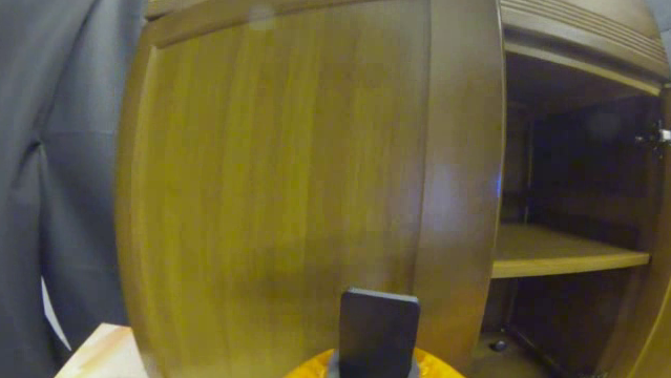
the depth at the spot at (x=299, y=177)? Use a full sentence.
Seen from the camera, the spot at (x=299, y=177) lies at a depth of 7.4 inches.
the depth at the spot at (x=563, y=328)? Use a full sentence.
Seen from the camera, the spot at (x=563, y=328) lies at a depth of 17.1 inches.
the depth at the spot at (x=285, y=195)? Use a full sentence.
Seen from the camera, the spot at (x=285, y=195) lies at a depth of 7.6 inches.
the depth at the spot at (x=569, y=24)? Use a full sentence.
Seen from the camera, the spot at (x=569, y=24) lies at a depth of 9.4 inches.
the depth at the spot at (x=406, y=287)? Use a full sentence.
Seen from the camera, the spot at (x=406, y=287) lies at a depth of 6.4 inches.
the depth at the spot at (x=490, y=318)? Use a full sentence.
Seen from the camera, the spot at (x=490, y=318) lies at a depth of 25.5 inches.
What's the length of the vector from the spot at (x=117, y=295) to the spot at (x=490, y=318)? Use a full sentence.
The spot at (x=490, y=318) lies at a distance from the spot at (x=117, y=295) of about 37.6 inches.
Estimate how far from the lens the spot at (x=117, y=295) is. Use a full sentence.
The picture puts the spot at (x=117, y=295) at a depth of 28.8 inches.
